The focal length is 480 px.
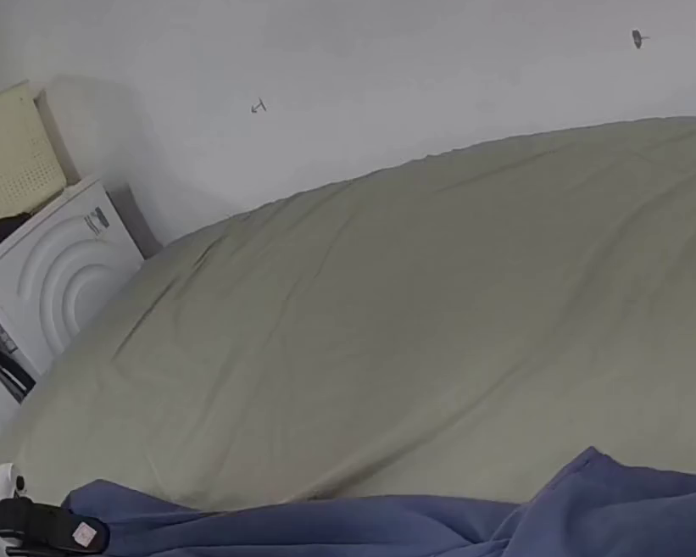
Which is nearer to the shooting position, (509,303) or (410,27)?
(509,303)

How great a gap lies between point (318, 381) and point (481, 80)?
0.928 m

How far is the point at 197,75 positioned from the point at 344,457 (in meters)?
1.356

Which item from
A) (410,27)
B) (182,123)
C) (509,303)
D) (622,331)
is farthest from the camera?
(182,123)

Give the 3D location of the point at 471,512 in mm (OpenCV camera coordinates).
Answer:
(70, 141, 260)

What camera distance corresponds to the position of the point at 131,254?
163.0 cm

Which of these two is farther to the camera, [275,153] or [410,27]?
[275,153]

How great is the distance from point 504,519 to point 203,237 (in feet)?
4.175

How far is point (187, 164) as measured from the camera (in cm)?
156.9

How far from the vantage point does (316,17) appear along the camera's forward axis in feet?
3.913

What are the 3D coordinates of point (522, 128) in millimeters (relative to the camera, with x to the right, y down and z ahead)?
(403, -391, 1135)

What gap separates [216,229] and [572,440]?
1262mm

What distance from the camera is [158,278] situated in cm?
122.6

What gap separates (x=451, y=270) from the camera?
0.564 m

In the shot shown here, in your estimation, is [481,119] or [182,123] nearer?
[481,119]

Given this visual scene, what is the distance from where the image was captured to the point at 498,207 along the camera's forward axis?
2.252 ft

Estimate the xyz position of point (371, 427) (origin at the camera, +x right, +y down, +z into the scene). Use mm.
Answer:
(17, 122, 390)

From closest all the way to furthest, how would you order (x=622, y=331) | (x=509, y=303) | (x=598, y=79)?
(x=622, y=331), (x=509, y=303), (x=598, y=79)

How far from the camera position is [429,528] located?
0.260 m

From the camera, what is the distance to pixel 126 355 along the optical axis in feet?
2.813

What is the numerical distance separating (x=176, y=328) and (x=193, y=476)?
418mm

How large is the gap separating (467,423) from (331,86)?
1.127 m

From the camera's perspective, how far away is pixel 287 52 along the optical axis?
1.270 meters
